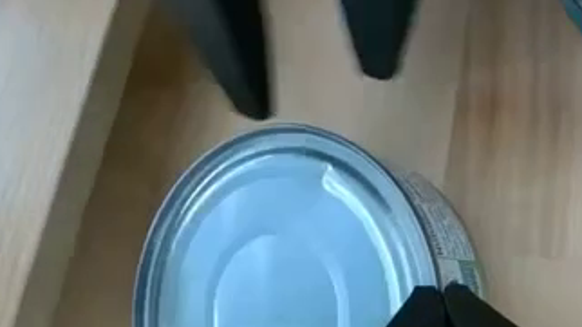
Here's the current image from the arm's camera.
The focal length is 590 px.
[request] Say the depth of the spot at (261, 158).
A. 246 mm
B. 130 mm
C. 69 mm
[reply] B. 130 mm
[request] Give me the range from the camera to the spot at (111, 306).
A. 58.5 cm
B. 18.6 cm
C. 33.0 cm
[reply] B. 18.6 cm
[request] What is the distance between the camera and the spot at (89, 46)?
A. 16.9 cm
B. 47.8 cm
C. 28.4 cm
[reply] A. 16.9 cm
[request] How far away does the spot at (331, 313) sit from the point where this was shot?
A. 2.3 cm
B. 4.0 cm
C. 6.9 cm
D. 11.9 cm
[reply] D. 11.9 cm
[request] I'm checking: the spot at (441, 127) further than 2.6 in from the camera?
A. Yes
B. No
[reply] A. Yes
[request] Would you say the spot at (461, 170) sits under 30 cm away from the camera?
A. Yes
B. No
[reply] A. Yes
